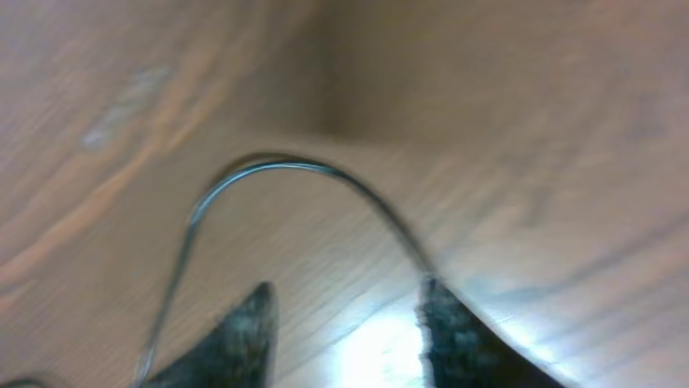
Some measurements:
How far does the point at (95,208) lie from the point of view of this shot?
9.5 in

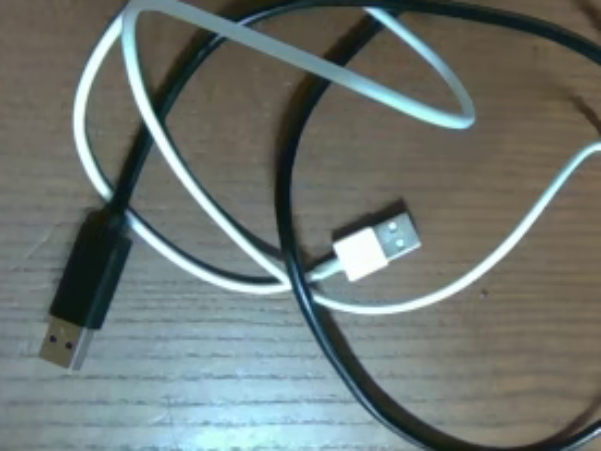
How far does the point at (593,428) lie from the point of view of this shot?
9.6 in

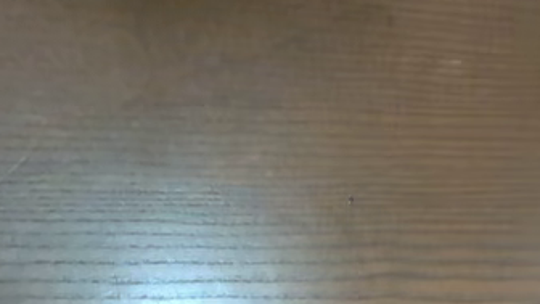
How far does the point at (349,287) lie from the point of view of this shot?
9.7 in

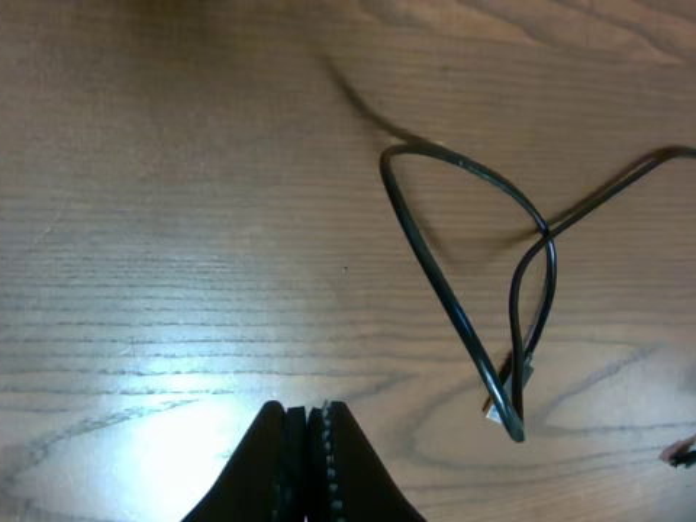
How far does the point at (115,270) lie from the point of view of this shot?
7.8 in

